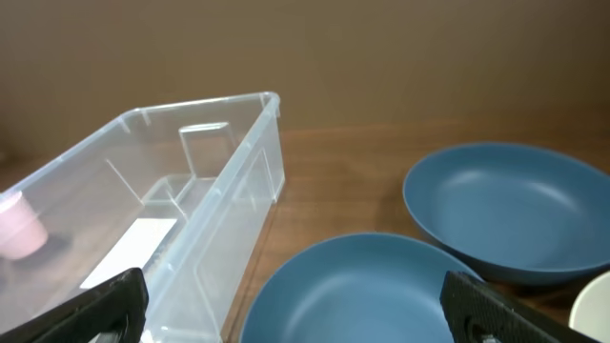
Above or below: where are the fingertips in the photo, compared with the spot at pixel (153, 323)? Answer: above
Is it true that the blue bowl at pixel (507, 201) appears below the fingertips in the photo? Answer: no
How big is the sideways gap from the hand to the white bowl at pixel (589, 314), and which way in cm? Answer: right by 20.6
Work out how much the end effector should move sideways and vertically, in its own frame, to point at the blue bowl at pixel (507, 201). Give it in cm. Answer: right by 24.4, down by 11.5
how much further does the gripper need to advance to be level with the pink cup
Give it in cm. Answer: 20.5
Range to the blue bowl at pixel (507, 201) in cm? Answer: 36.8
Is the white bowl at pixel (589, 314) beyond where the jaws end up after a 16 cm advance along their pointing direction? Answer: no
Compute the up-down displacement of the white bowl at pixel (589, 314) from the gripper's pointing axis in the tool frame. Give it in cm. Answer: down by 11.5
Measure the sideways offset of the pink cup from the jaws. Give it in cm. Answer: left by 31.0
